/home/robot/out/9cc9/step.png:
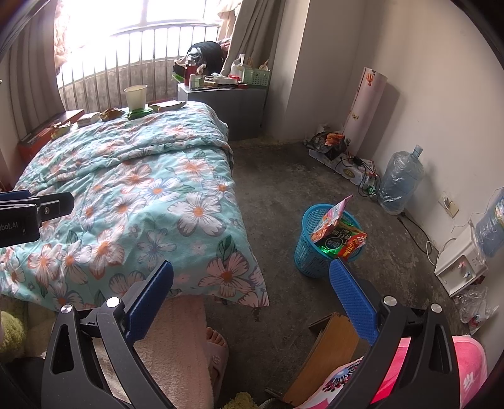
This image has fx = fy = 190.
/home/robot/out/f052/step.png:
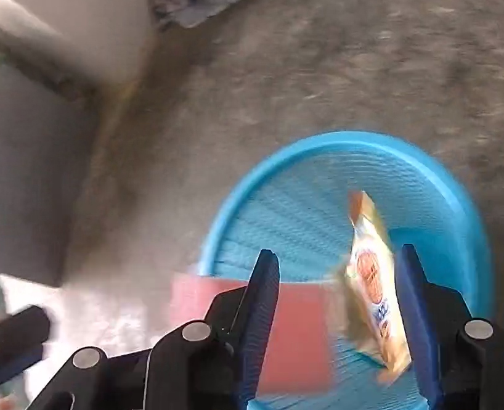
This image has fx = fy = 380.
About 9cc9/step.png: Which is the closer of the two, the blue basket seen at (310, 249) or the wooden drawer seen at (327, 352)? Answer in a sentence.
Comparing how far the blue basket seen at (310, 249) and the wooden drawer seen at (327, 352) are from the camera, the nearer is the wooden drawer.
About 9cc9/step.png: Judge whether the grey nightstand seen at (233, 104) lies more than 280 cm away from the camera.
No.
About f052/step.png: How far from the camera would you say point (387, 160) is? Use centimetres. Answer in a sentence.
The picture puts point (387, 160) at a depth of 28.4 cm.
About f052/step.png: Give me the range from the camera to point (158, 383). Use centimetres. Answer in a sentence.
The scene depth at point (158, 383) is 7.2 cm.
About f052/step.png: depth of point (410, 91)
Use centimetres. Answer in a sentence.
Point (410, 91) sits 50.8 cm from the camera.
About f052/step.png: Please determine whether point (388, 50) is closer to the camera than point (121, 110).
Yes.
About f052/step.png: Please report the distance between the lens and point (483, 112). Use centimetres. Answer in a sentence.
In camera coordinates, point (483, 112) has a depth of 42.6 cm.
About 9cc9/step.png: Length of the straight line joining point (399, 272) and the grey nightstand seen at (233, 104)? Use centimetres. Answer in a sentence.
The distance of point (399, 272) from the grey nightstand seen at (233, 104) is about 145.0 cm.
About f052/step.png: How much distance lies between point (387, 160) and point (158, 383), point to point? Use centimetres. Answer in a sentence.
The Euclidean distance from point (387, 160) to point (158, 383) measures 25.8 cm.
